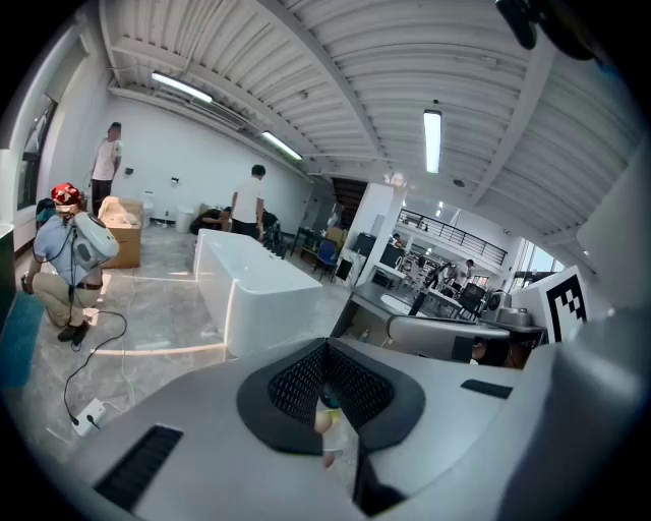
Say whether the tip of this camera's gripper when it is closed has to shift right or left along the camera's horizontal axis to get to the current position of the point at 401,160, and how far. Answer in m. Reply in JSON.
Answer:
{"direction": "right", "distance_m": 1.395}

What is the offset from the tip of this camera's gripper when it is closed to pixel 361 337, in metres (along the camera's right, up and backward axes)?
(0.327, -0.637, -1.181)

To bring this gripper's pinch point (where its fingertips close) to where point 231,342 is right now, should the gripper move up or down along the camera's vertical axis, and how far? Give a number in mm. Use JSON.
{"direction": "down", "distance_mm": 524}

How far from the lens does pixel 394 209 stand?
327.2 cm

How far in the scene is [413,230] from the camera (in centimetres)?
704.6

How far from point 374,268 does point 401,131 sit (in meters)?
2.709

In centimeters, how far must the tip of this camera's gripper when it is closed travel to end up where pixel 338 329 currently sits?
107.3

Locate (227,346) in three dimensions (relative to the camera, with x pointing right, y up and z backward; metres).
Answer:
(-0.735, -0.642, -0.956)

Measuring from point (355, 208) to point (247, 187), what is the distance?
12.150 ft

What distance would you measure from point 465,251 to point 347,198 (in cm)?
625.7

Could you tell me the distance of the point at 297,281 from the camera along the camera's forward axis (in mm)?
1258

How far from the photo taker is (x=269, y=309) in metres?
0.959

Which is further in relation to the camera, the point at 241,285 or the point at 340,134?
the point at 340,134

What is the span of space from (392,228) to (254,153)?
4.312 m

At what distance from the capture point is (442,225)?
6.183 m

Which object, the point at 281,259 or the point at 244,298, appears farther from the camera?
the point at 281,259

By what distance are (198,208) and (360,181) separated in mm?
4578

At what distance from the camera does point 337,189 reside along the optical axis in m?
4.966

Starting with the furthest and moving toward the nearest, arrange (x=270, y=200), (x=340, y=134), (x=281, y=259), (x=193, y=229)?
(x=270, y=200) → (x=340, y=134) → (x=193, y=229) → (x=281, y=259)

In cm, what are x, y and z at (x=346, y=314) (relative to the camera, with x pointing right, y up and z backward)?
(15.9, -39.5, -109.2)

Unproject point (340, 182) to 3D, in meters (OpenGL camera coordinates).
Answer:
(0.508, 2.601, -4.700)

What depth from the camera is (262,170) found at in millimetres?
2171

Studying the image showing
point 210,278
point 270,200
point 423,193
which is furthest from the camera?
point 270,200

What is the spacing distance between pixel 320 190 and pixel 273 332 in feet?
18.493

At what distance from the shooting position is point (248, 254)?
1.704 meters

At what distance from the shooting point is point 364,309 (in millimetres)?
1352

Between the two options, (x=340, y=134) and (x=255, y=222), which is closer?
(x=255, y=222)
